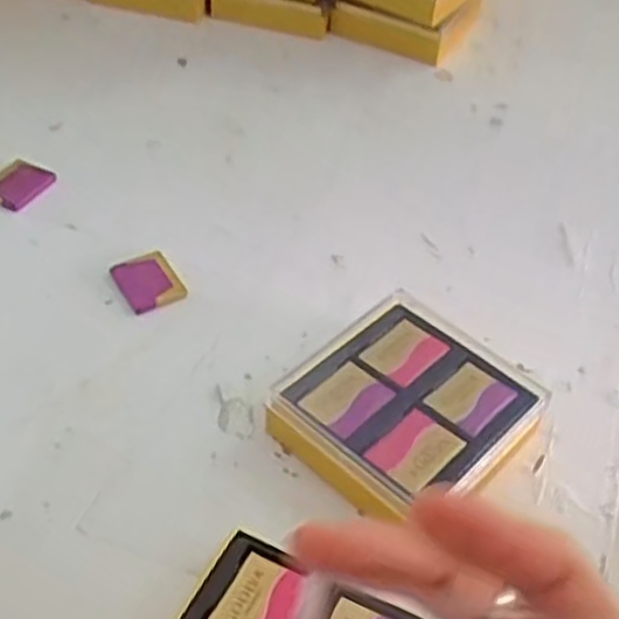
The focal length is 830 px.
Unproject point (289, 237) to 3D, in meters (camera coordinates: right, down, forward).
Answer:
(-0.013, -0.045, 0.526)

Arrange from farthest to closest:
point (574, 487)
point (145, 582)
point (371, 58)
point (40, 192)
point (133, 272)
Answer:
1. point (371, 58)
2. point (40, 192)
3. point (133, 272)
4. point (574, 487)
5. point (145, 582)

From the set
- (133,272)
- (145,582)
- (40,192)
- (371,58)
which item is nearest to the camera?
(145,582)

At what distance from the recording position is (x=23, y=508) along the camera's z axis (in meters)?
0.38

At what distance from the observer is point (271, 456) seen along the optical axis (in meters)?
0.41

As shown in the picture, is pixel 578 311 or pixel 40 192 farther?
pixel 40 192

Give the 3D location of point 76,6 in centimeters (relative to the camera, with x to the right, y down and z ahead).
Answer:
(-19.9, -25.9, 72.3)

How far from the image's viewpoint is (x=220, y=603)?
0.33 m

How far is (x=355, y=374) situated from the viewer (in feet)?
1.34

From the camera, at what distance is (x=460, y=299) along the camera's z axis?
0.49 m

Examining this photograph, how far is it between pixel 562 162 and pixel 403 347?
24.4 cm

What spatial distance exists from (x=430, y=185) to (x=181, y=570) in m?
0.32

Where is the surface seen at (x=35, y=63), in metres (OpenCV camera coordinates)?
(-0.212, -0.190, 0.655)

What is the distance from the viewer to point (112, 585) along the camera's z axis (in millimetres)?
361

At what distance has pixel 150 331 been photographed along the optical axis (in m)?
0.46

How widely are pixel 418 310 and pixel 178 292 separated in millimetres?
139

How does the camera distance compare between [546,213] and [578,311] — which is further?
[546,213]

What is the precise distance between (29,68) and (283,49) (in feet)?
0.66

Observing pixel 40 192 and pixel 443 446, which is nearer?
pixel 443 446

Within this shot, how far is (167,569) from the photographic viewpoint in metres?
0.37

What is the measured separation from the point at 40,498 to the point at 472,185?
34.4 centimetres

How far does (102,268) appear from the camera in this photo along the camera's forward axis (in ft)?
1.63

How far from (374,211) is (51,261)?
0.663 ft
